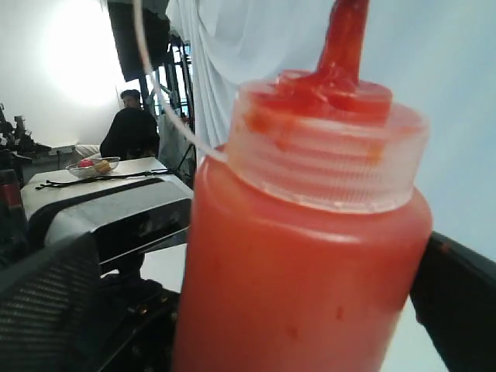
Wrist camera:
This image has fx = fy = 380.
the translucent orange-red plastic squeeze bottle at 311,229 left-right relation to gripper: Right
